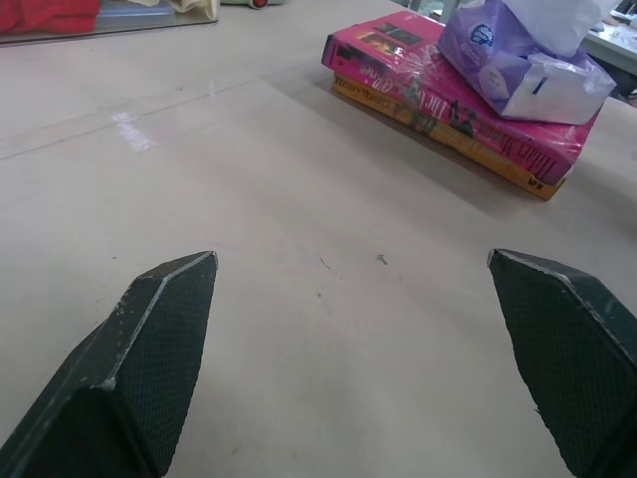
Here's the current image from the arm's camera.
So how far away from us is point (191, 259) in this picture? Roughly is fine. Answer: 0.09 m
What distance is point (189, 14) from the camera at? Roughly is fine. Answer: 0.45 m
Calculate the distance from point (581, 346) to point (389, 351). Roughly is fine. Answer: 0.13 m
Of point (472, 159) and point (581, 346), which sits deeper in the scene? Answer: point (472, 159)
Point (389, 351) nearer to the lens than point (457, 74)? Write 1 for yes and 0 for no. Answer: 1
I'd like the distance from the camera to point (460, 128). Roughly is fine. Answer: 0.33 m
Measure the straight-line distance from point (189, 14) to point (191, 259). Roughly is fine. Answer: 0.47 m
